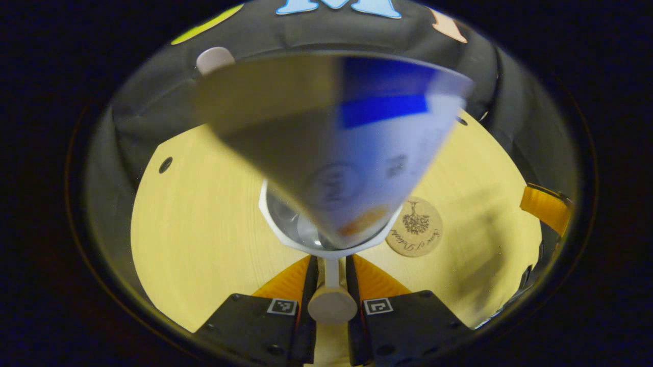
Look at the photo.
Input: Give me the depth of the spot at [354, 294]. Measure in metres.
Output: 0.072 m
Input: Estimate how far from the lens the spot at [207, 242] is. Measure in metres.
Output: 0.177 m
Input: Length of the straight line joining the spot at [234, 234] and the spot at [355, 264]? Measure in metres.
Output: 0.167 m
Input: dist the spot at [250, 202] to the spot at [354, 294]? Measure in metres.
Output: 0.196 m
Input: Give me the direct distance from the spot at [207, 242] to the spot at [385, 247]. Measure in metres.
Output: 0.247 m
